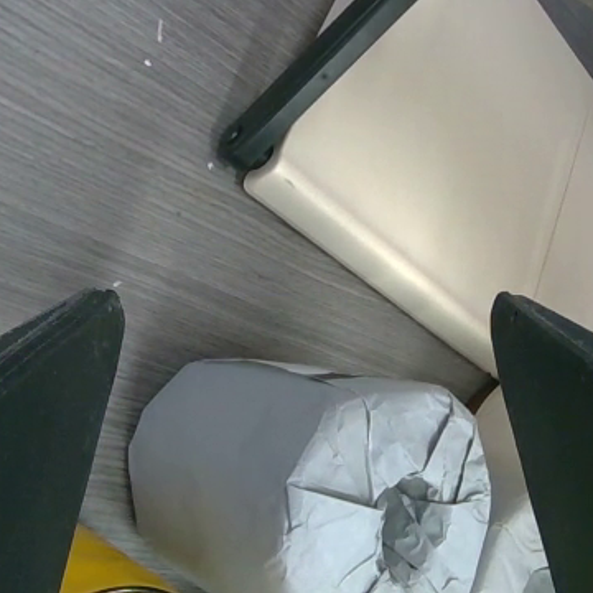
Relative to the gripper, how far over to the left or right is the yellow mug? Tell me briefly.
62 mm left or so.

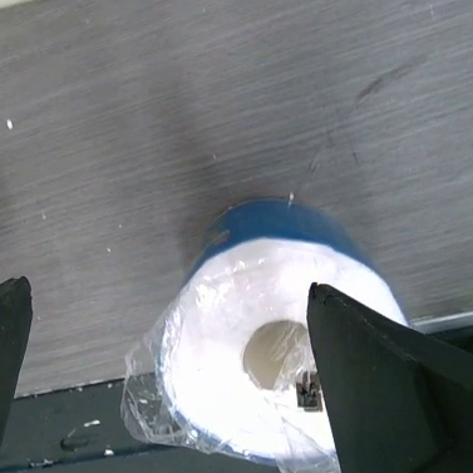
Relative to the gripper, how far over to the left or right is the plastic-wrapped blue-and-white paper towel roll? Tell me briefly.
26 mm right or so.

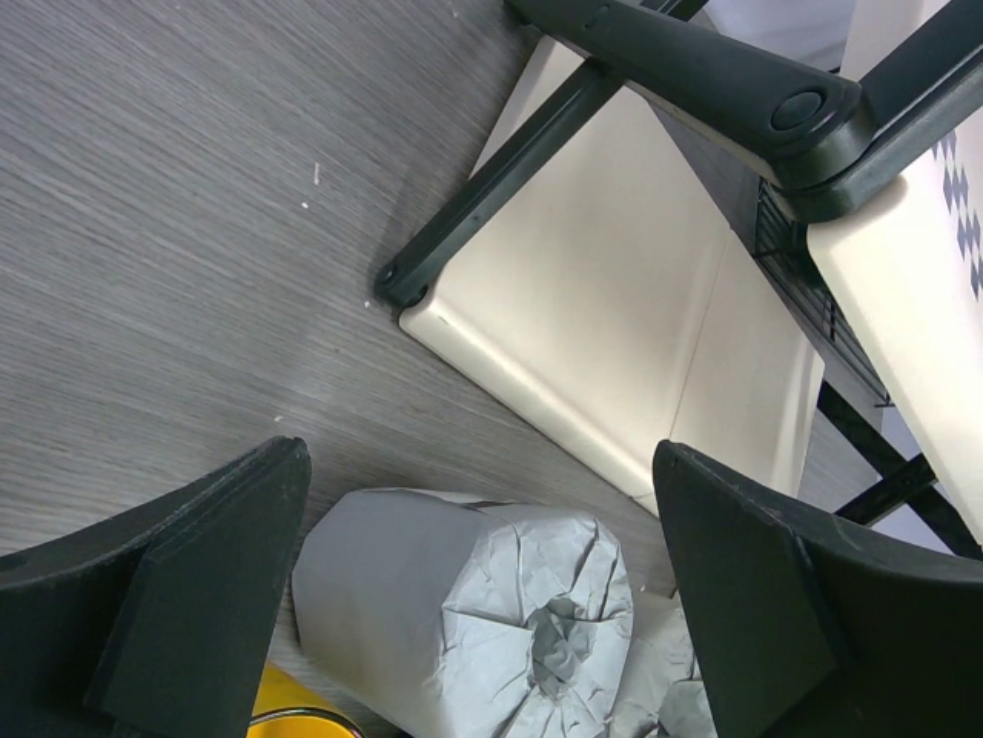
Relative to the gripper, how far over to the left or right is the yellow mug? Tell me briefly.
61 mm left or so.

